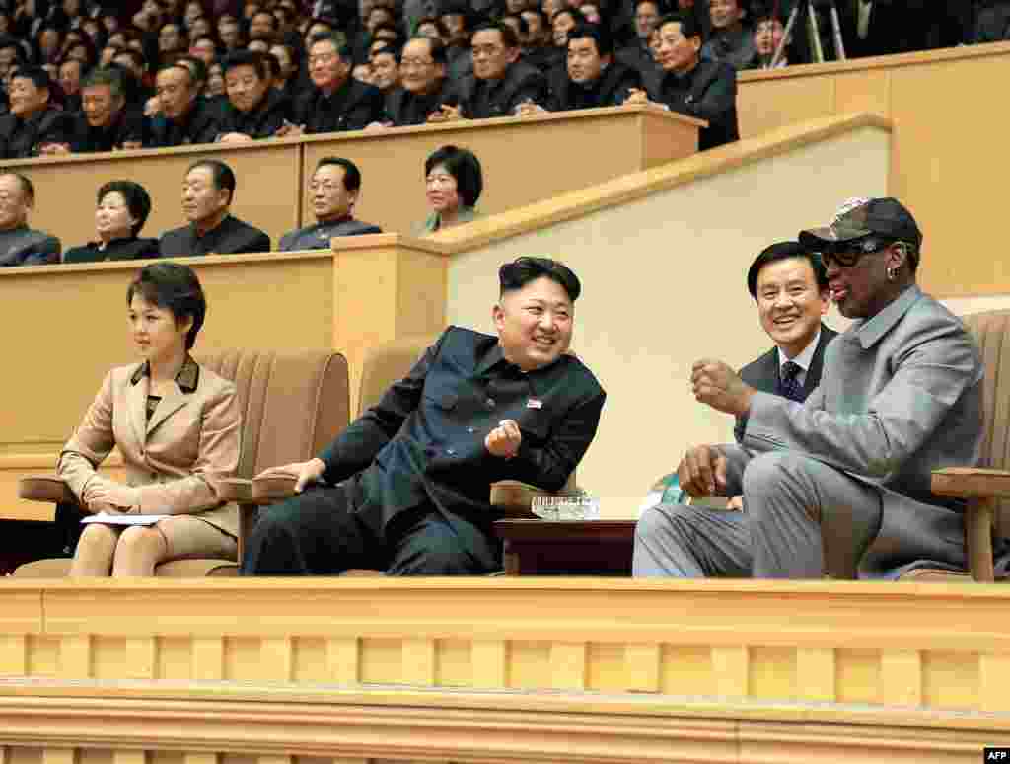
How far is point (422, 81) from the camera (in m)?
16.45
